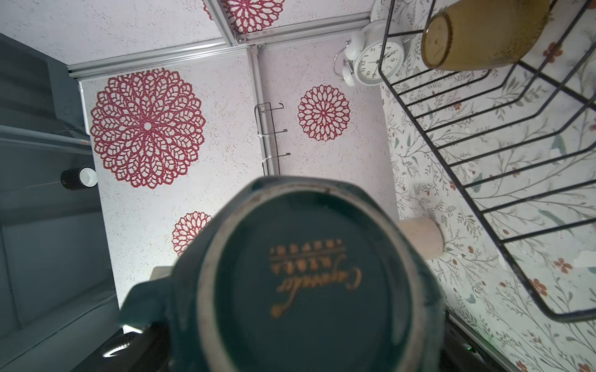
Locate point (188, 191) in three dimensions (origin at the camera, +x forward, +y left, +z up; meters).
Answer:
(0.686, 0.353, -0.028)

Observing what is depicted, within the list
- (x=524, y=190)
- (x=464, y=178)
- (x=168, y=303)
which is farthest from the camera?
(x=464, y=178)

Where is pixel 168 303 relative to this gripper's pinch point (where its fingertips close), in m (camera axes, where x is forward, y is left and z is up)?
(-0.029, 0.041, 0.014)

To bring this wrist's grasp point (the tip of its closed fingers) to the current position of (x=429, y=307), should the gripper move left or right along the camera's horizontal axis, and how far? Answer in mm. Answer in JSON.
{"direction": "right", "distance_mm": 35}

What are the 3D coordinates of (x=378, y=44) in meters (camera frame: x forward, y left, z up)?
(0.424, -0.170, 0.262)

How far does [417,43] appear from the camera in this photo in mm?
411

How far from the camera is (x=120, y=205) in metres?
0.688

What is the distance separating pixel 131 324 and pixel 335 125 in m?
0.671

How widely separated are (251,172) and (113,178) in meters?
0.459

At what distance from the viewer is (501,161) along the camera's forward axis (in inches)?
11.01

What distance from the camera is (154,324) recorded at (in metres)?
0.070

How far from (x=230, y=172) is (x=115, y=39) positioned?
46.0cm

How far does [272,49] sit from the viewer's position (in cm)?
67.0

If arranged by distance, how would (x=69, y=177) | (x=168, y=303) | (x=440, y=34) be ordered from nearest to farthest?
(x=168, y=303), (x=440, y=34), (x=69, y=177)

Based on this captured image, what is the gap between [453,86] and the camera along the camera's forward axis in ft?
1.120

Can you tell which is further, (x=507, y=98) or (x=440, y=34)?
(x=507, y=98)

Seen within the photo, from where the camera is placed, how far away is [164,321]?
0.234 feet

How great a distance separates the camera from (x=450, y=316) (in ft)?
1.409

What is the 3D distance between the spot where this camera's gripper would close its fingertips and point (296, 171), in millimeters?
592

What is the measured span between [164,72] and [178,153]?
249mm

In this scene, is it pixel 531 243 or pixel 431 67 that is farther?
pixel 531 243

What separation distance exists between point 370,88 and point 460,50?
1.616 ft

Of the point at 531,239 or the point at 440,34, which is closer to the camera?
the point at 440,34

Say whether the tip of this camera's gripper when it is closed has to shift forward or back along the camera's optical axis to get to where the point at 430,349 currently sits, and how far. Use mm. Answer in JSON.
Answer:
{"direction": "back", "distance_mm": 44}

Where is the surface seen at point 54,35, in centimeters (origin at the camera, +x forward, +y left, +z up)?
(53.1, 61.7, 35.1)

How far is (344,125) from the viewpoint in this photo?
2.218 ft

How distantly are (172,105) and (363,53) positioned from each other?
597 millimetres
